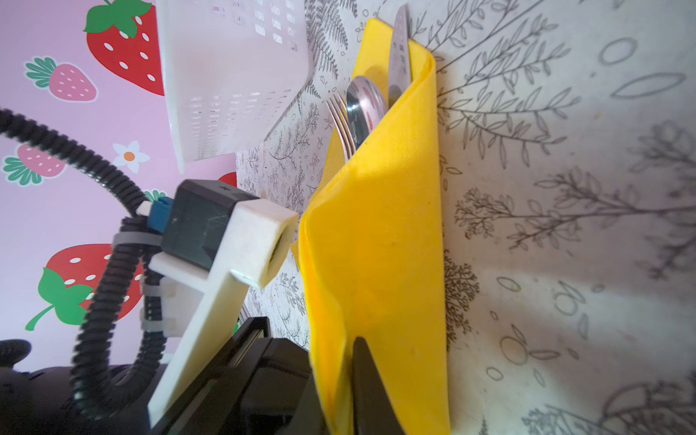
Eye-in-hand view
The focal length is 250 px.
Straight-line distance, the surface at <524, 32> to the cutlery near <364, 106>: seven centimetres.
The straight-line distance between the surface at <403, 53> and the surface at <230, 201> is ten centimetres.
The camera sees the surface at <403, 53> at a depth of twelve centimetres.
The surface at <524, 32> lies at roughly eight centimetres from the camera.
